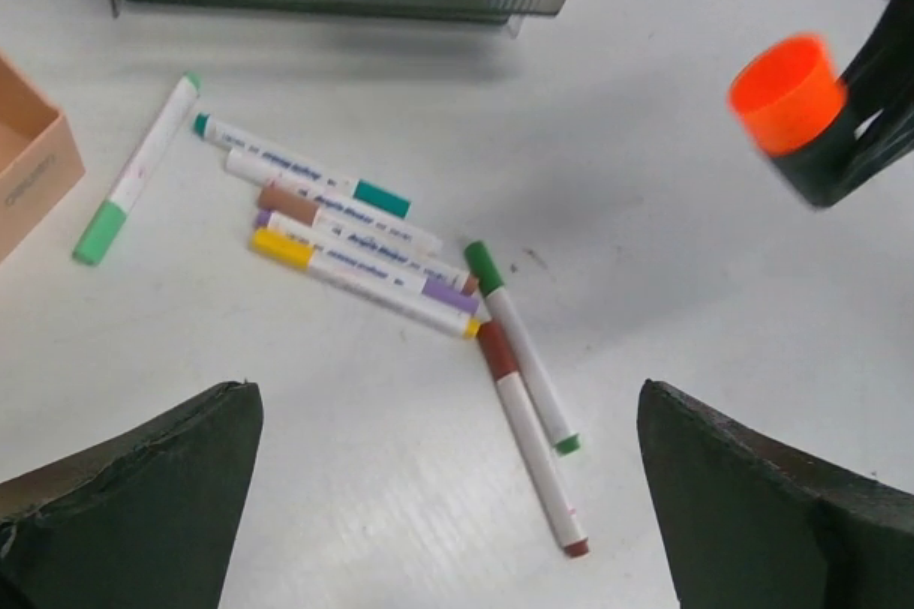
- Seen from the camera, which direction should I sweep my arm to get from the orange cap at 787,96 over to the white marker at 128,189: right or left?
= left
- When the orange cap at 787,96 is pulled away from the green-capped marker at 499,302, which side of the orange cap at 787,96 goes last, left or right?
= left
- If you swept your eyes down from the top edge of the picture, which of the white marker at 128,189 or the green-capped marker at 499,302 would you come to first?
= the white marker
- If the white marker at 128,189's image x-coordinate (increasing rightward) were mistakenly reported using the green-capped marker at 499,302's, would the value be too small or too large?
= too large
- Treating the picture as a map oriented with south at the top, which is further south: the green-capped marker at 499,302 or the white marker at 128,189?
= the white marker
